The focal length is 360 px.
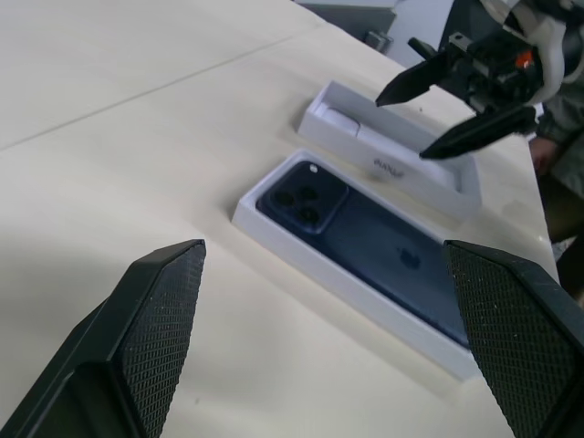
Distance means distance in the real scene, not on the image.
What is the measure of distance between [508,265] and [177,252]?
0.072 m

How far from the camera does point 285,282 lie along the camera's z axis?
0.681 ft

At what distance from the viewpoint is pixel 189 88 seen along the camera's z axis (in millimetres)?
311

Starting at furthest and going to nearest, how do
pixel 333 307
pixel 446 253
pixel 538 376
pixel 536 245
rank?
pixel 536 245
pixel 333 307
pixel 446 253
pixel 538 376

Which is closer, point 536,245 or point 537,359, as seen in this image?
point 537,359

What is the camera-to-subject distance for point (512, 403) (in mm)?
71

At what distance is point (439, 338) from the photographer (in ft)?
0.654

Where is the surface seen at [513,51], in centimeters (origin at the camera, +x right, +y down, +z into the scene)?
(16.0, -12.4, 26.0)

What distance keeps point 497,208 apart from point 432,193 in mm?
108

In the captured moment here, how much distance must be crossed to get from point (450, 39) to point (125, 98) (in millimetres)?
267

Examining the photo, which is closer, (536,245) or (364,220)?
(364,220)

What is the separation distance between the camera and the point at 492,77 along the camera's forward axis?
0.863 feet

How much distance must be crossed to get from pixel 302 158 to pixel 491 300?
0.701 feet

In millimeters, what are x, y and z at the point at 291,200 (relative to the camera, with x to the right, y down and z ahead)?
(-1, -13, 230)

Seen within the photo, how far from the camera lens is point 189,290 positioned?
0.088m

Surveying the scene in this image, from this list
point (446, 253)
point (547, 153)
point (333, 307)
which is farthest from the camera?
point (547, 153)

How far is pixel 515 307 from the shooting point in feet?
0.231

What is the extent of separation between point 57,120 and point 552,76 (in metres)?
0.341

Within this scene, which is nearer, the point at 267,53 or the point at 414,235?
the point at 414,235

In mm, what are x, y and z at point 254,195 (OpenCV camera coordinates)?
(-24, -16, 224)

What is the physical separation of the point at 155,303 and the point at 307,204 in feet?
0.561

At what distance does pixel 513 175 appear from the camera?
48.2cm

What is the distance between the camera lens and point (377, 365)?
19.2 centimetres
